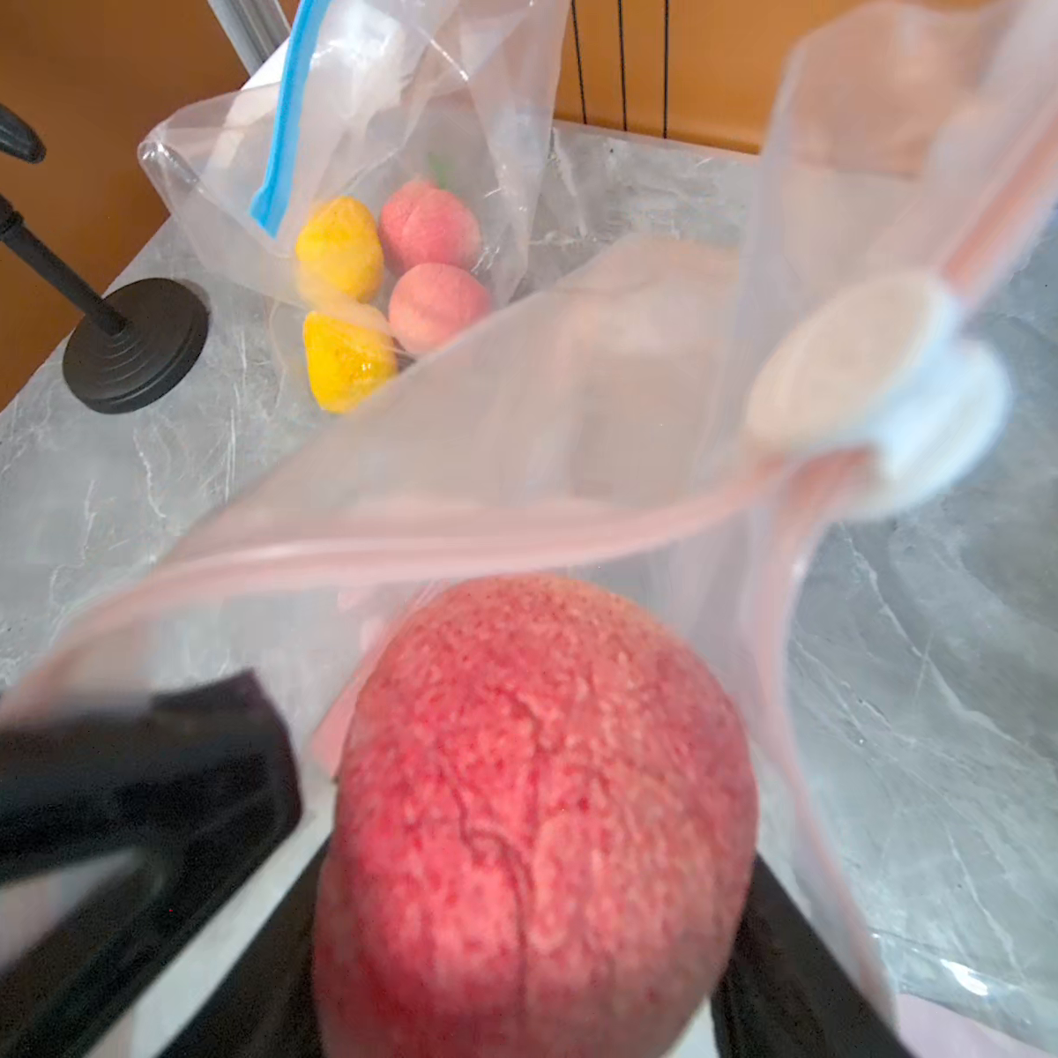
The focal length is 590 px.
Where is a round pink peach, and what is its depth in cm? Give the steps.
Position in the image: (441, 299)
Edge pixels: (392, 332), (471, 275)
Apparent size = sqrt((471 - 392)^2 + (332 - 275)^2) = 97 px
Real size ≈ 5.9 cm
Depth = focal length * real size / apparent size = 590 * 5.9 / 97 = 35.9 cm
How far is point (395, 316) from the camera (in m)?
0.368
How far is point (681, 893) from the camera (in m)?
0.062
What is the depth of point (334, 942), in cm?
6.8
